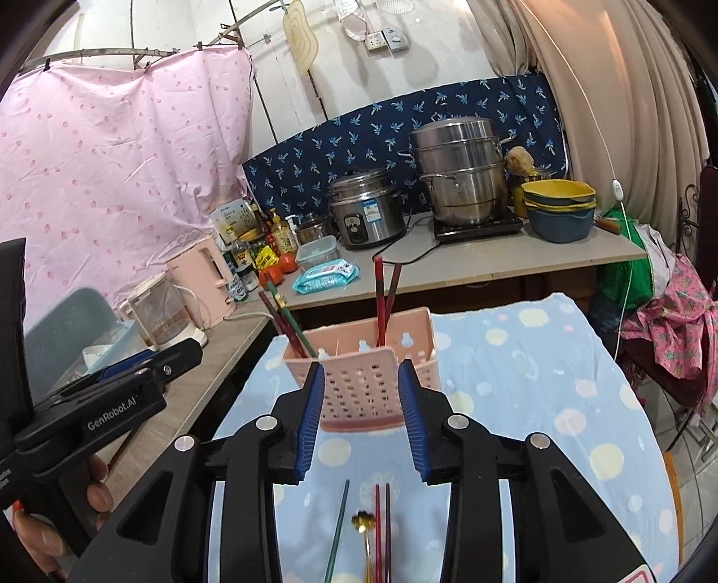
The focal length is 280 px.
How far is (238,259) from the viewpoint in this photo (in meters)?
1.036

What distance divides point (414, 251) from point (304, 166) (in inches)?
27.10

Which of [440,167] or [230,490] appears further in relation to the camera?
[440,167]

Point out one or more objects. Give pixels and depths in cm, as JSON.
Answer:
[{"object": "green chopstick", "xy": [339, 525], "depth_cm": 25.2}, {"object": "gold spoon", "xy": [365, 529], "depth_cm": 23.8}, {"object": "blue dotted cloth", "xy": [516, 395], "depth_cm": 33.9}, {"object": "pink perforated utensil holder", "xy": [364, 381], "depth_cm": 32.8}]

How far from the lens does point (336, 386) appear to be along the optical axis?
1.101 ft

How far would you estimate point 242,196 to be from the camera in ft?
4.119

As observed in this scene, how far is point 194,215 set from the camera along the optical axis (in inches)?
37.63

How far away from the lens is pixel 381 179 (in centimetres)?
89.6

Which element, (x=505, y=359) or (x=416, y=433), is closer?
(x=416, y=433)

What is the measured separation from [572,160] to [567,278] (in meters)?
0.521

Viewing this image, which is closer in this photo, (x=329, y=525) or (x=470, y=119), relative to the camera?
(x=329, y=525)

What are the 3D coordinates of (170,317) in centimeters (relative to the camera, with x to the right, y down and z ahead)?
(-54.9, 4.5, 66.5)

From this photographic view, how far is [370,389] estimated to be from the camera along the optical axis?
334mm

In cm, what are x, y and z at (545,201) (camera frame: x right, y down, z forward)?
(48.2, -26.1, 57.6)

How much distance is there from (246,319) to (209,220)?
64.6cm

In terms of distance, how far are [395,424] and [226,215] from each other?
114.3 centimetres

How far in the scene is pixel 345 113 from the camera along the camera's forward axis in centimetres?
105.9

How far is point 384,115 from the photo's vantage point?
3.083 ft
